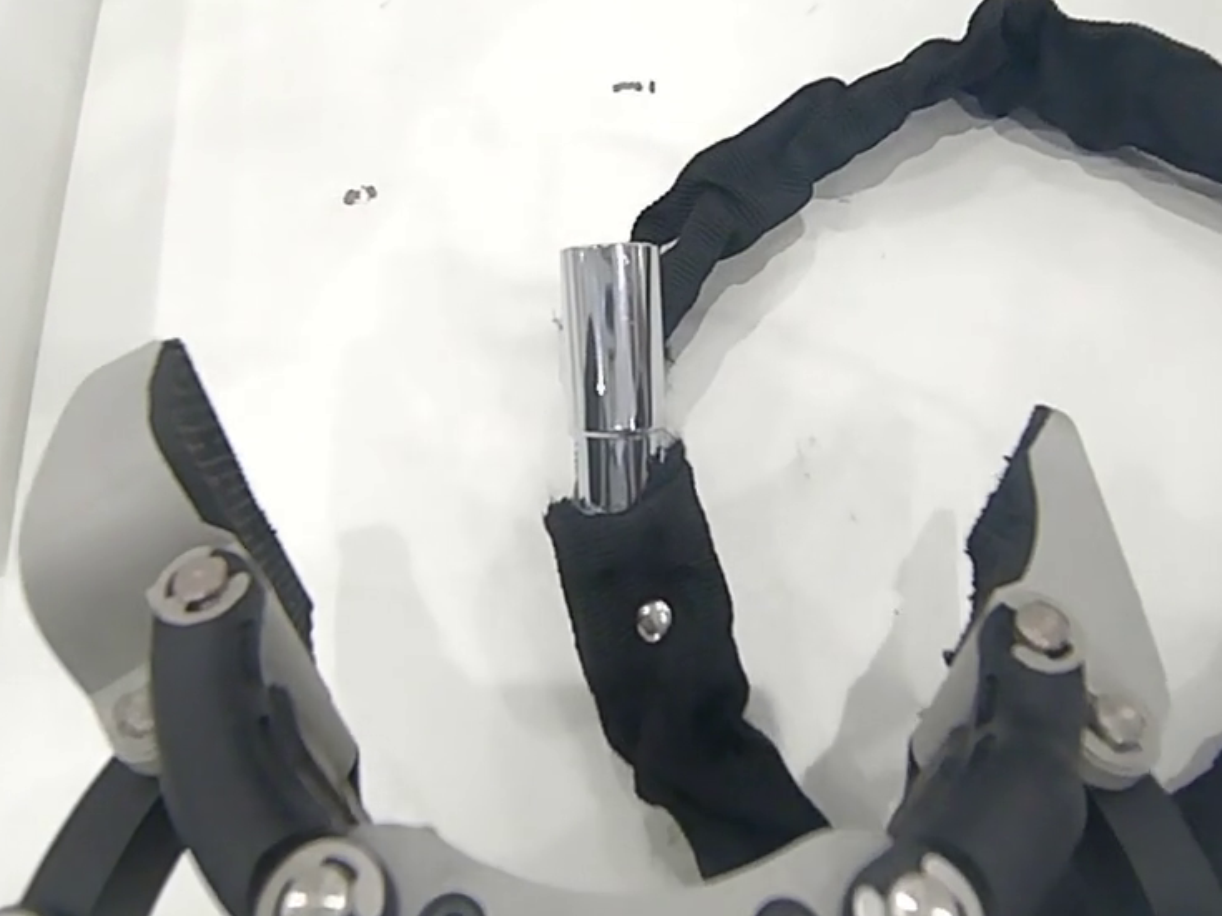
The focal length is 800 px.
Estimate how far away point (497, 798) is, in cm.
14.4
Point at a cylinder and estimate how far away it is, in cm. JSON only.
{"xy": [607, 286], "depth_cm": 12.6}
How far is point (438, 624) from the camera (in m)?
0.160
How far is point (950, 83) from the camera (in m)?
0.184
